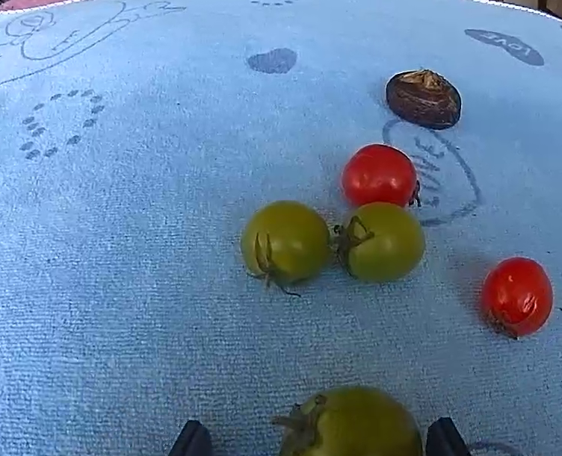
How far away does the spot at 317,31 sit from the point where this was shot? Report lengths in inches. 12.7 in or so.
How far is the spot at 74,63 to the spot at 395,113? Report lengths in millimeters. Just about 212 mm.
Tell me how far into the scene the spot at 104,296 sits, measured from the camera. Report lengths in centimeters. I'd estimate 15.1 cm.
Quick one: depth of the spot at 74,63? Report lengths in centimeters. 28.0 cm from the camera.
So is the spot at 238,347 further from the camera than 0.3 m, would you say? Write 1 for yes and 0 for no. 0
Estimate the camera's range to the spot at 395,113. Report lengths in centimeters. Maybe 24.0 cm.
